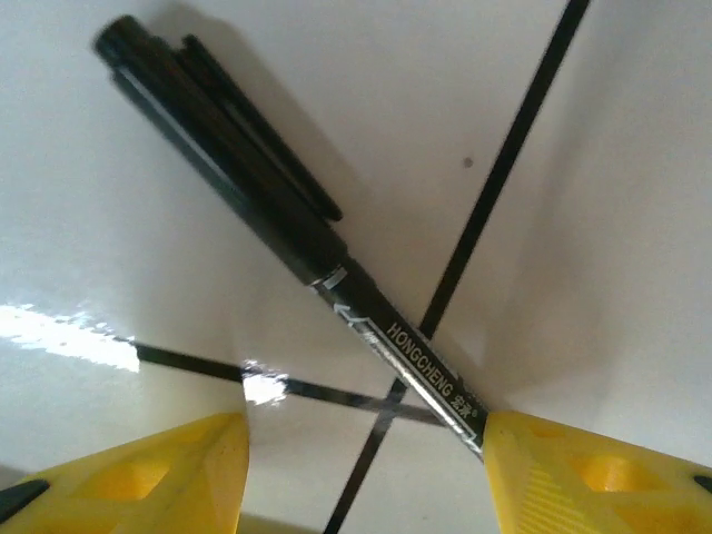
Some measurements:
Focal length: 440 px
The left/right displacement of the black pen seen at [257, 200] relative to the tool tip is 18 mm left.
